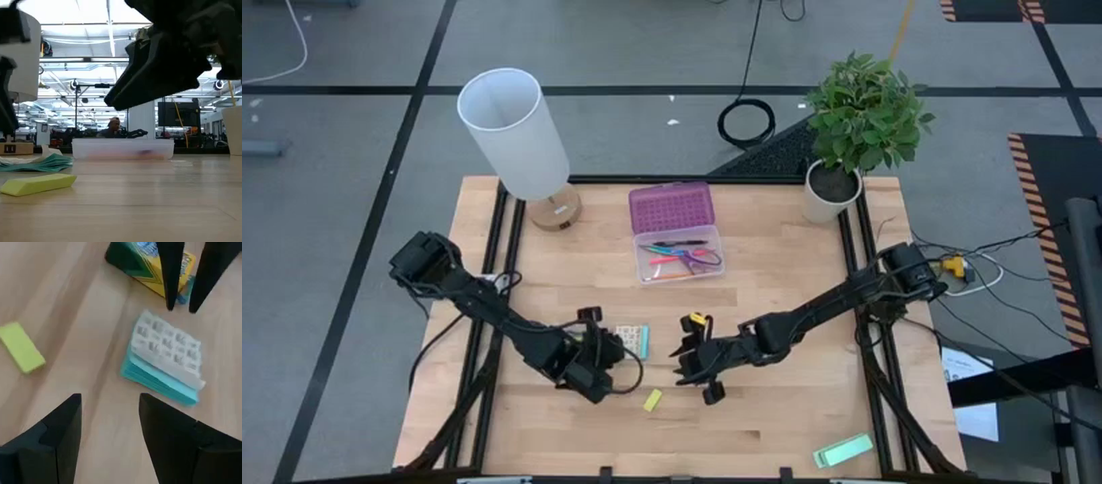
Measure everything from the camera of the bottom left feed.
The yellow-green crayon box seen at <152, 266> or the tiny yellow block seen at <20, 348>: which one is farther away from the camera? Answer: The yellow-green crayon box lies farther out.
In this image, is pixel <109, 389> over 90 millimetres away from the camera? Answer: Yes
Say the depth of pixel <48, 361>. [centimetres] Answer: Approximately 17.8 centimetres.
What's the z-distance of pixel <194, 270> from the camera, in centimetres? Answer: Maybe 32.6 centimetres.
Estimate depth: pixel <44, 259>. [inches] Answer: It's roughly 9.0 inches from the lens.
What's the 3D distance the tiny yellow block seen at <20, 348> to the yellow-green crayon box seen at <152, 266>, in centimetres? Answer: Looks like 17.4 centimetres.
